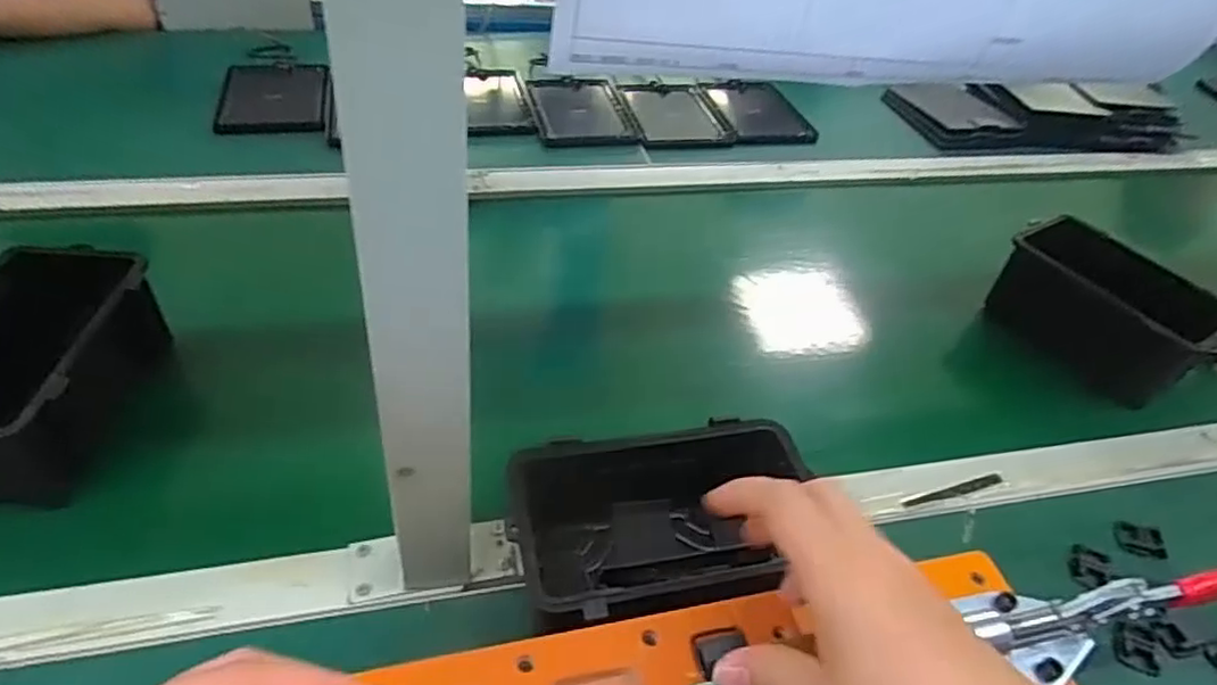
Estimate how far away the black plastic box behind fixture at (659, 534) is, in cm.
43.5
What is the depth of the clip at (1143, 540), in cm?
52.4
